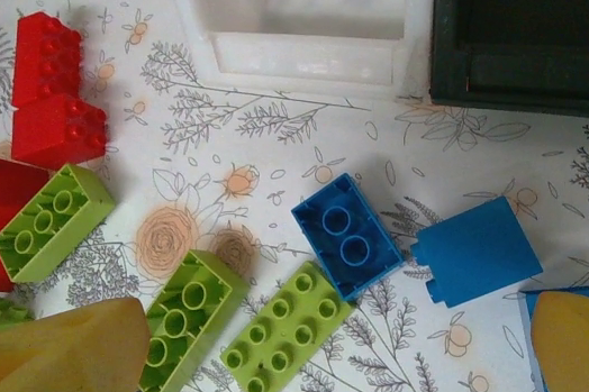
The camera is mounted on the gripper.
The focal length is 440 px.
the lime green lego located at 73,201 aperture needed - 4 centimeters
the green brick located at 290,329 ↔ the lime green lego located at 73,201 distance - 14 centimeters
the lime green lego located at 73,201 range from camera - 24 centimeters
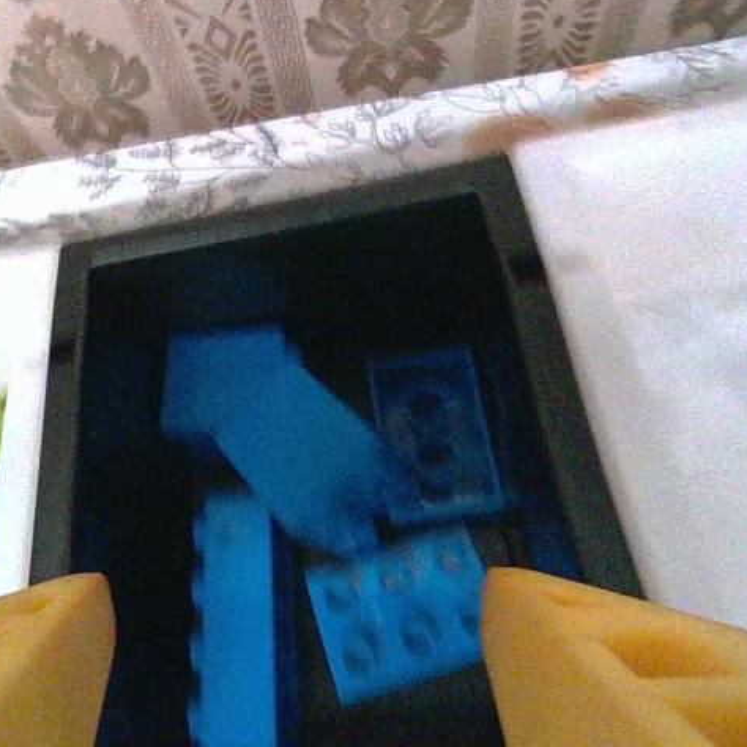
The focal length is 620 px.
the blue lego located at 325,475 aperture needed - 5 centimeters
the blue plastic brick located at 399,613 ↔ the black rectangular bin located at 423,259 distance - 9 centimeters
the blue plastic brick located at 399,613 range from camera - 16 centimeters
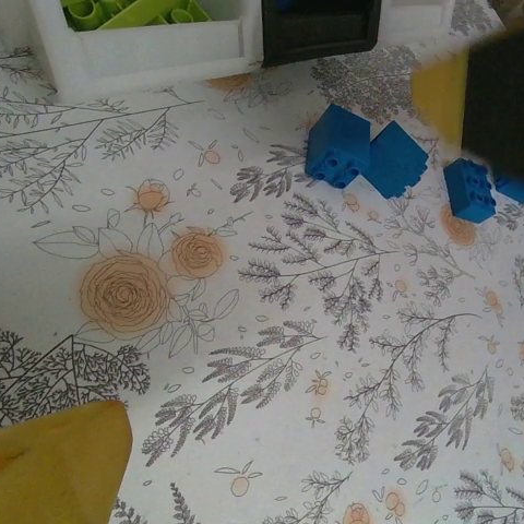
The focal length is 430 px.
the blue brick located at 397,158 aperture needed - 4 centimeters
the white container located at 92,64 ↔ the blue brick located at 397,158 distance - 19 centimeters
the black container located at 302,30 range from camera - 28 centimeters
